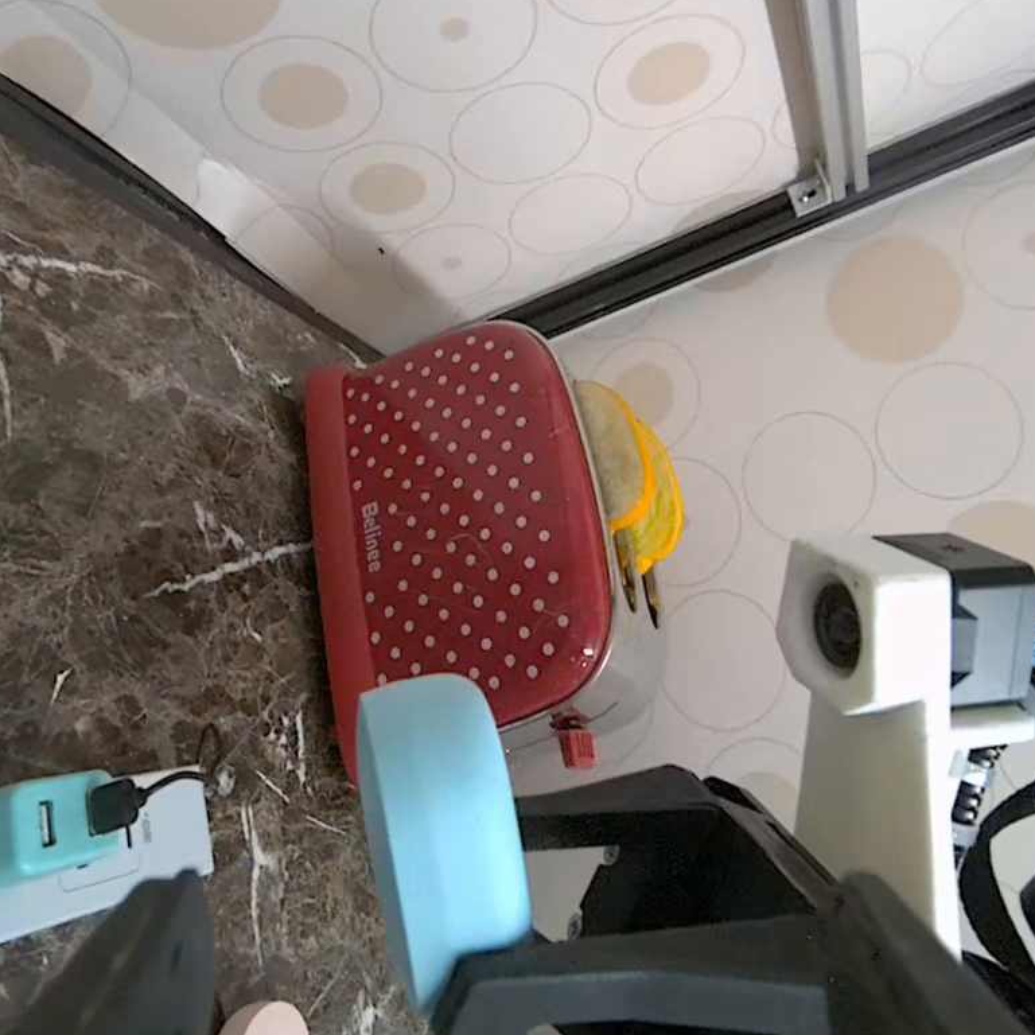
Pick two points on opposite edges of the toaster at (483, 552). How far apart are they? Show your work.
True size ≈ 18.9 cm
Edges: (318, 573), (613, 536)
Apparent size = √((613 − 318)² + (573 − 536)²) = 297 px
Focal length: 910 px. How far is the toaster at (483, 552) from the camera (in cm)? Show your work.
Depth = focal length × true size / apparent size = 910 × 18.9 / 297 = 57.9 cm
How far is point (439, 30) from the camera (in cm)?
56.8
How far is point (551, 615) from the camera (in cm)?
51.9
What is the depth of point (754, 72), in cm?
64.5
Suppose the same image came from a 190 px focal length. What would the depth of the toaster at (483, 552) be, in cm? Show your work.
Depth = focal length × true size / apparent size = 190 × 18.9 / 297 = 12.1 cm
